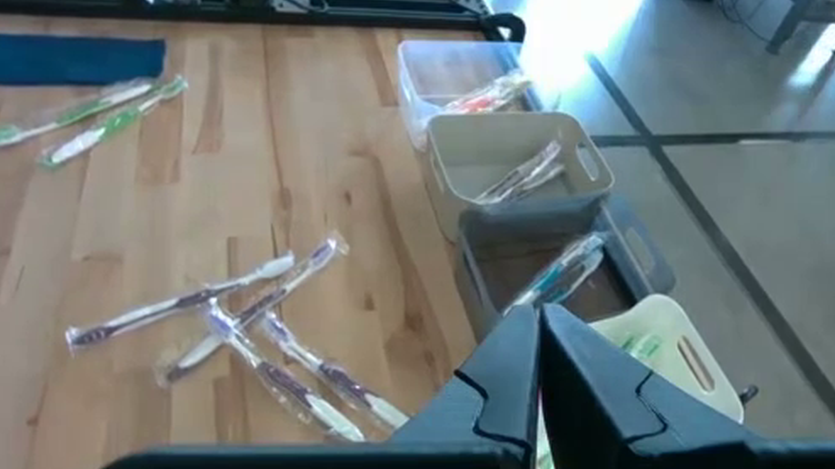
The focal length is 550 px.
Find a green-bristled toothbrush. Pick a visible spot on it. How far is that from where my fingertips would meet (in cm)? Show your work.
Where the fingertips would meet: at (548, 331), depth ~ 10.9 cm
Green-bristled toothbrush: at (61, 153), depth ~ 57.1 cm
Ahead = object depth - fingertip depth = 57.1 - 10.9 = 46.2 cm
Right of the fingertips ~ -46.4 cm
Down from the fingertips ~ -10.7 cm
Total distance = sqrt(ahead**2 + right**2 + down**2) = sqrt(46.2**2 + (-46.4)**2 + (-10.7)**2) = 66.3 cm
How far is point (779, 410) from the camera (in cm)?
157.5
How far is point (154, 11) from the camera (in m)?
0.754
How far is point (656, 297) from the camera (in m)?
0.549
